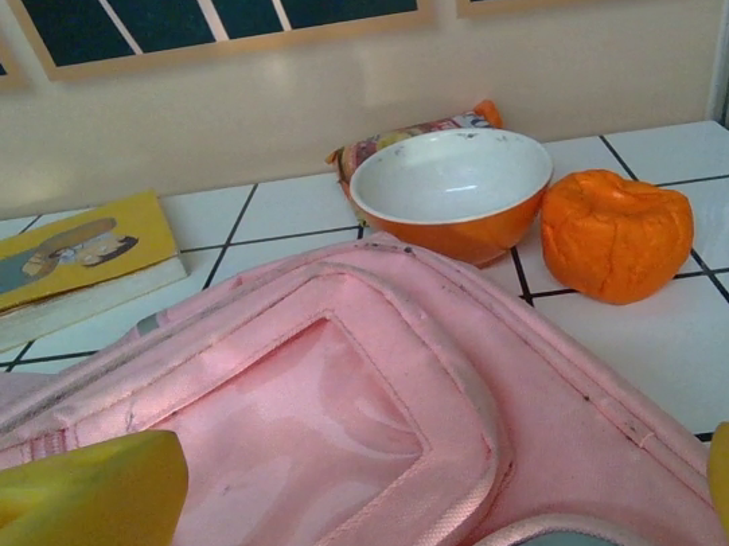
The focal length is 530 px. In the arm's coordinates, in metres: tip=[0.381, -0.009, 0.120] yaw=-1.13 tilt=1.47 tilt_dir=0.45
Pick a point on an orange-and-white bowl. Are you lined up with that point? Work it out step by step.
Orange-and-white bowl: pixel (451, 190)
Going straight down, the gripper lands: below the picture
Error right in the picture: about 0.002 m
Error up in the picture: about 0.261 m
Picture right, in the arm's axes = (cos(yaw), sin(yaw)) = (cos(-1.13), sin(-1.13)) = (0.427, -0.904)
Picture up, in the arm's axes = (-sin(yaw), cos(yaw)) = (0.904, 0.427)
Move = error right * picture right + error up * picture up = 0.002 * (0.427, -0.904) + 0.261 * (0.904, 0.427) = (0.237, 0.110) m
New position = tip + move = (0.381, -0.009) + (0.237, 0.110) = (0.618, 0.101) m
Distance to move = sqrt(0.237^2 + 0.110^2) = 0.261 m
Lined up (within 0.02 m)? 0.261 >= 0.02, so no
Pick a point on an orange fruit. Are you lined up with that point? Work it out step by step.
Orange fruit: pixel (615, 233)
Going straight down, the gripper lands: below the picture
Error right in the picture: about 0.079 m
Error up in the picture: about 0.161 m
Picture right, in the arm's axes = (cos(yaw), sin(yaw)) = (cos(-1.13), sin(-1.13)) = (0.427, -0.904)
Picture up, in the arm's axes = (-sin(yaw), cos(yaw)) = (0.904, 0.427)
Move = error right * picture right + error up * picture up = 0.079 * (0.427, -0.904) + 0.161 * (0.904, 0.427) = (0.179, -0.003) m
New position = tip + move = (0.381, -0.009) + (0.179, -0.003) = (0.560, -0.012) m
Distance to move = sqrt(0.179^2 + (-0.003)^2) = 0.179 m
Lined up (within 0.02 m)? 0.179 >= 0.02, so no
